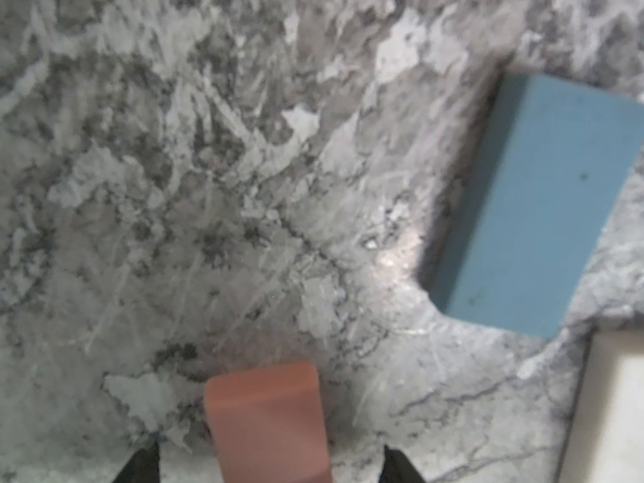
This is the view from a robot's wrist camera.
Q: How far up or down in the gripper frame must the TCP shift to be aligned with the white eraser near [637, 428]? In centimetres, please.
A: 0.9 up
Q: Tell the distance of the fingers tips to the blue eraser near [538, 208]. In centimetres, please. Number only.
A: 7.5
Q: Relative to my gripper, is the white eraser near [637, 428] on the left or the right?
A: right
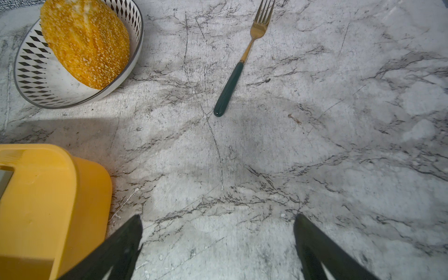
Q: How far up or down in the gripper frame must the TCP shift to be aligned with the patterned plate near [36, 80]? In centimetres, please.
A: 5.1 up
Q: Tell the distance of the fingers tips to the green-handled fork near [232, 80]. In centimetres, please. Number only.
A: 18.0
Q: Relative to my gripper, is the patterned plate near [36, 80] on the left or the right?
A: left
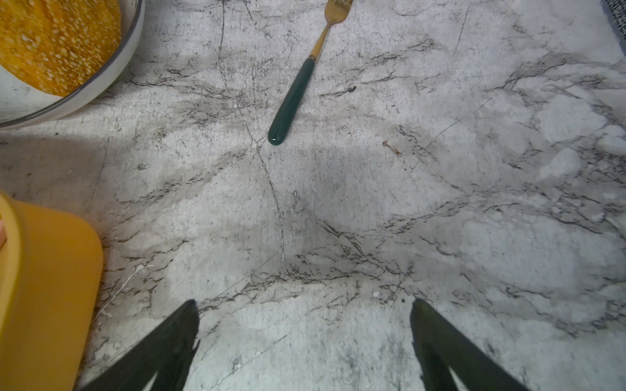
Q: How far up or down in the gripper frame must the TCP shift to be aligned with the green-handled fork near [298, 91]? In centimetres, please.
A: 7.4 up
